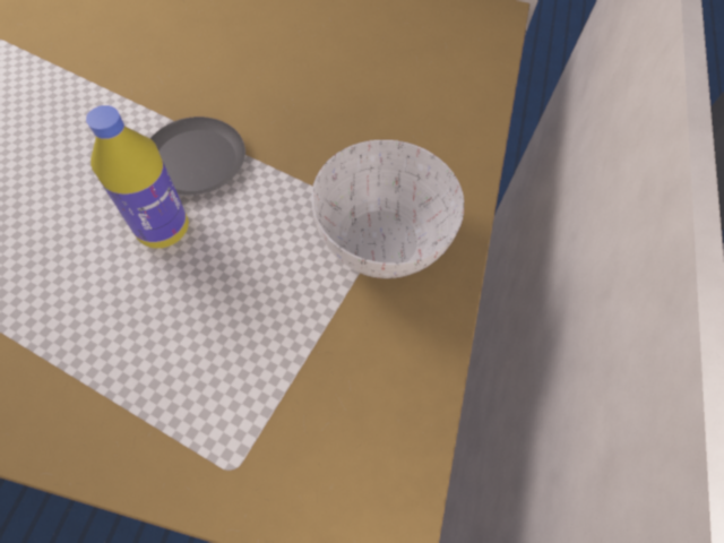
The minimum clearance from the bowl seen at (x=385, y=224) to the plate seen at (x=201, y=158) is 5 in.
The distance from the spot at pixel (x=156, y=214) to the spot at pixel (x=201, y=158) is 6 in.
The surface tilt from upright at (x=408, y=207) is 41 deg.
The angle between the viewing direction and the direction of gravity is 28 deg.
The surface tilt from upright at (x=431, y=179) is 15 deg.
